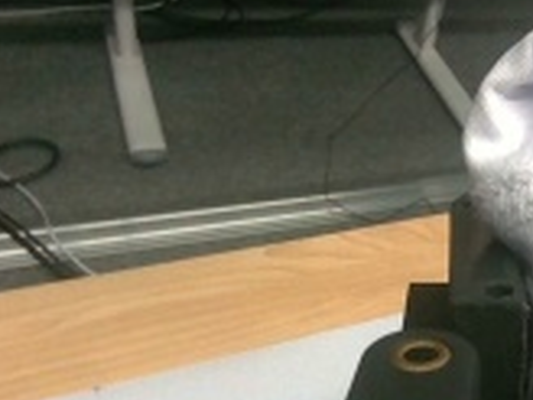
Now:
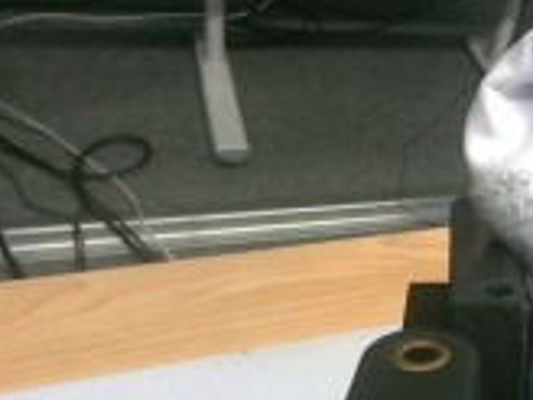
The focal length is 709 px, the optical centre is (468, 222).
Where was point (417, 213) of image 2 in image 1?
[346, 206]
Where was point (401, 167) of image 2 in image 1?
[329, 159]
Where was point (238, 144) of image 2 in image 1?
[155, 143]
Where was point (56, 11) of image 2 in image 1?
out of view
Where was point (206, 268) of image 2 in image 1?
[65, 294]
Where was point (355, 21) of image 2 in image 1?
[279, 8]
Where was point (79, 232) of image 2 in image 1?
out of view
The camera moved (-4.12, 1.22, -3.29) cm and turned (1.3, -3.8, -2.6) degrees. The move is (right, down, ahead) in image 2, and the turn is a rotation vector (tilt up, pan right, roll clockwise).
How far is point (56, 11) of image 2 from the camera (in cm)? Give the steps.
Match in image 1: out of view, so can't triangulate
Depth ≈ 168.2 cm
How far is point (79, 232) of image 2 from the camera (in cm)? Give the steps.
Match in image 1: out of view, so can't triangulate
Depth ≈ 122.3 cm
